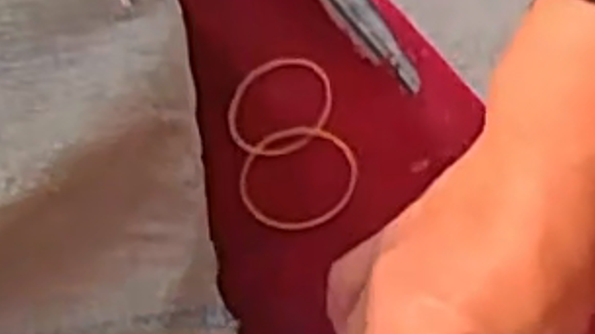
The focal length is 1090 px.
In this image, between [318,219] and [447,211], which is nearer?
[447,211]

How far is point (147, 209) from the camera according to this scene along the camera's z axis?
0.392 meters

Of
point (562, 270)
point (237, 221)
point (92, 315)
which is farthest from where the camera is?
point (237, 221)

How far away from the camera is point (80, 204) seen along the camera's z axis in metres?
0.362

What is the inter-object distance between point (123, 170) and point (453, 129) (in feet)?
0.579

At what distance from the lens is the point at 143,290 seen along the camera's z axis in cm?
38.6

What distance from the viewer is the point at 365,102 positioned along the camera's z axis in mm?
500

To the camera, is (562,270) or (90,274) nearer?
(562,270)

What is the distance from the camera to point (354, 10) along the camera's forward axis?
0.517m

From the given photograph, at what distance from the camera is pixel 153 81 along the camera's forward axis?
38.1 centimetres

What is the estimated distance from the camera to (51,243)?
358 millimetres

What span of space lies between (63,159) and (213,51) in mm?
171

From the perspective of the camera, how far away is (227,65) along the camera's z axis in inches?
19.90

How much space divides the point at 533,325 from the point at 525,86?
0.246 feet

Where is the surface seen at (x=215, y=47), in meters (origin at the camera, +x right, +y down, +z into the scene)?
(-0.038, -0.055, 0.508)

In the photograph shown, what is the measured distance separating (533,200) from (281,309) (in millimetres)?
152

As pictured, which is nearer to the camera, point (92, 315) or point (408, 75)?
point (92, 315)

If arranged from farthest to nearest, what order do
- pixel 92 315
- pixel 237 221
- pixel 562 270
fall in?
pixel 237 221 > pixel 92 315 > pixel 562 270

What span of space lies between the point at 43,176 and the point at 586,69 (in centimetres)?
16.9

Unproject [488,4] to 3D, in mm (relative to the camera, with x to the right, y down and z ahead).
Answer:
(228, -193, 1295)

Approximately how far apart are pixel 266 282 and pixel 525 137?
0.159m

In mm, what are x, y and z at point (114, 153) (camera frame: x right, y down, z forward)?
(-61, -5, 366)

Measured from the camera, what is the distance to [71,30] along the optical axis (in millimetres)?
374
